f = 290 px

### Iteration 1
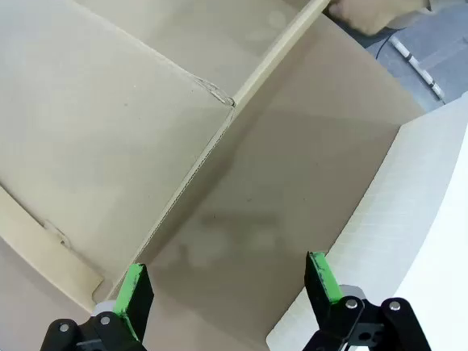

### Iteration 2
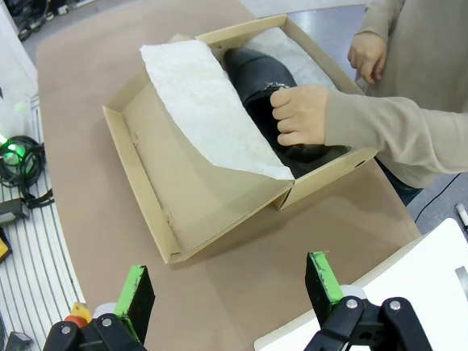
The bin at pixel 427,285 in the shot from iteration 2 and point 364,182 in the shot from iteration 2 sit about 11.2 in from each other.

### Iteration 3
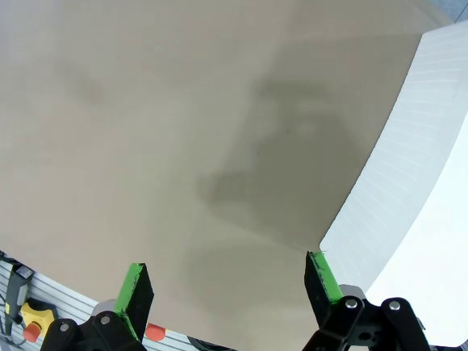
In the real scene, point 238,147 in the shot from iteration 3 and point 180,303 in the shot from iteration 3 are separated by 8.9 in, point to point.
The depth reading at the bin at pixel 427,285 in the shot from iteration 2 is 13.8 in.
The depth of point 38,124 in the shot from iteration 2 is 48.9 in.
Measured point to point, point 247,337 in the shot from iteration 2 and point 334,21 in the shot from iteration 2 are 77.7 in apart.
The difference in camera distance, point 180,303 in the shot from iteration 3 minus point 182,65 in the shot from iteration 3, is 2.8 in.
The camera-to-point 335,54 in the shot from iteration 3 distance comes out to 10.7 in.
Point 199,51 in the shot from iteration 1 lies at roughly 11.0 in from the camera.
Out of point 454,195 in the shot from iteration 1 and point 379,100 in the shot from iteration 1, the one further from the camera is point 379,100 in the shot from iteration 1.
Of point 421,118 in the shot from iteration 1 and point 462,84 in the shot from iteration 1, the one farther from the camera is point 462,84 in the shot from iteration 1.
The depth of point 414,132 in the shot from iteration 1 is 9.8 in.
